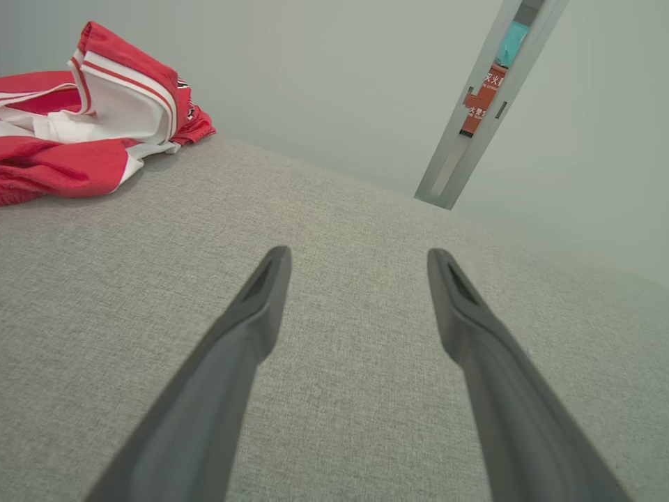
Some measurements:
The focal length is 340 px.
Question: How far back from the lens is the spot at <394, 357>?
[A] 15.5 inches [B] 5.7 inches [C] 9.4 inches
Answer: [C]

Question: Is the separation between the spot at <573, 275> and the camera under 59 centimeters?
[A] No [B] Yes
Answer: [B]

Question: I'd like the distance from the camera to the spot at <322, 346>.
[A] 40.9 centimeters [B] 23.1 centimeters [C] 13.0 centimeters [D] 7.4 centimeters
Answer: [B]

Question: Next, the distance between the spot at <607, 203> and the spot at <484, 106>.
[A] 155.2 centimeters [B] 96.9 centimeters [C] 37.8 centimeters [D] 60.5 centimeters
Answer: [C]

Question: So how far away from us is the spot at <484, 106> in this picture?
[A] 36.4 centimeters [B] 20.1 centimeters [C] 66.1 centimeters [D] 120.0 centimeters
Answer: [C]

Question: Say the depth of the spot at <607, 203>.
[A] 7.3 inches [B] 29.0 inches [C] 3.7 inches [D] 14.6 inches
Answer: [B]

